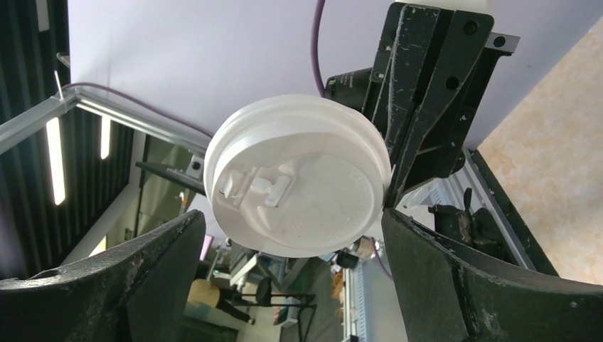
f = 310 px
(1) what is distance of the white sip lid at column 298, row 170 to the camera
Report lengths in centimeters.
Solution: About 12.5 centimetres
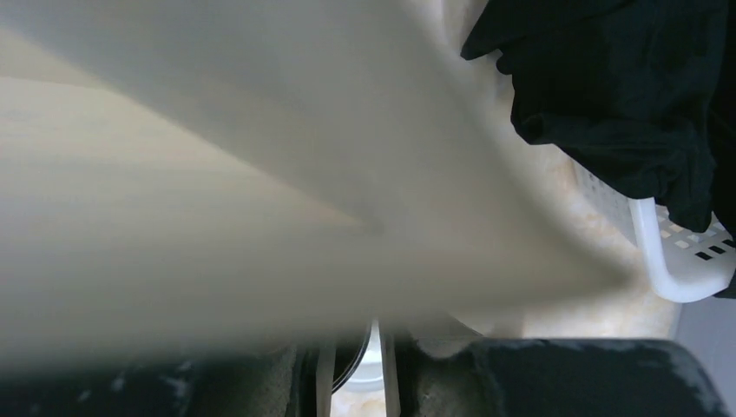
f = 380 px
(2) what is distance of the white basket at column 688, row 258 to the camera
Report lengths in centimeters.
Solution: About 24.6 centimetres
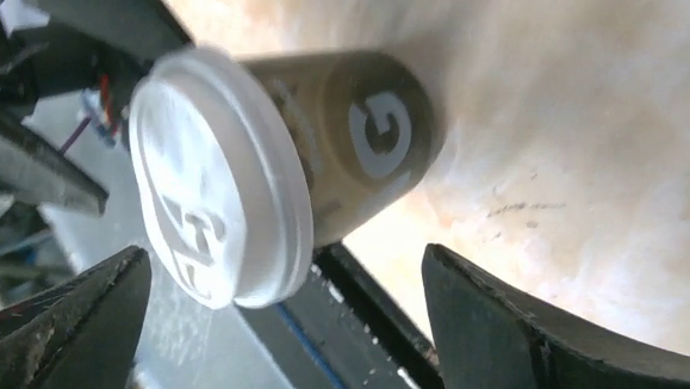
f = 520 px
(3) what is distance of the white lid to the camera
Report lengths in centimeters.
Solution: About 14.8 centimetres
